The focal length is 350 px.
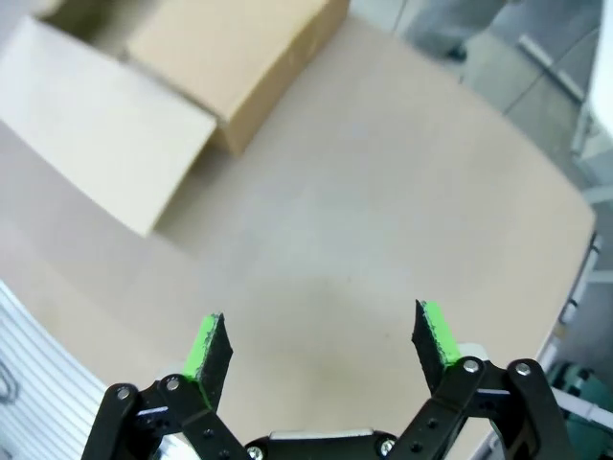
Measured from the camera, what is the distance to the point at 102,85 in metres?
0.289

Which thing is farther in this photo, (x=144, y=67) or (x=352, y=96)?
(x=352, y=96)

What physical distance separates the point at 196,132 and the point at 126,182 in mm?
79

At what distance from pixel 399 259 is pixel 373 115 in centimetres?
17.9

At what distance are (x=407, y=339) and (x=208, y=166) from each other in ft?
1.033

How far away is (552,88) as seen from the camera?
136.4cm

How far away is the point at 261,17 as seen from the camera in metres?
0.284

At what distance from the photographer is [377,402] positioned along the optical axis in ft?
1.271

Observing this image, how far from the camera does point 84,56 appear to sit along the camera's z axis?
0.950 feet

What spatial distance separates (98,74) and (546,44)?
2026 millimetres

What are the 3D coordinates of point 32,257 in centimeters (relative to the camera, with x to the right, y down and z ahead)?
(-38.3, 2.7, 37.8)

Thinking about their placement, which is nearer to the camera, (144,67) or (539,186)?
(144,67)

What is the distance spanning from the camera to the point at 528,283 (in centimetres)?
40.6

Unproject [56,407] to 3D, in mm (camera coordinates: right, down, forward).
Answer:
(-485, 329, 492)

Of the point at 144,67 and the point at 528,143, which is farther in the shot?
the point at 528,143

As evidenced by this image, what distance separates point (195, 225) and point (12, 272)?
0.997ft

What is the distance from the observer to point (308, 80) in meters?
0.409

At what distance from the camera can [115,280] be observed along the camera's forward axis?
38.4cm

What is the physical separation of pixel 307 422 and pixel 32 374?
55.1cm

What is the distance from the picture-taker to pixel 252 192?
1.305 ft

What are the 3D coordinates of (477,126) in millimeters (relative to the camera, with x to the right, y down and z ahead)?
(229, -150, 415)
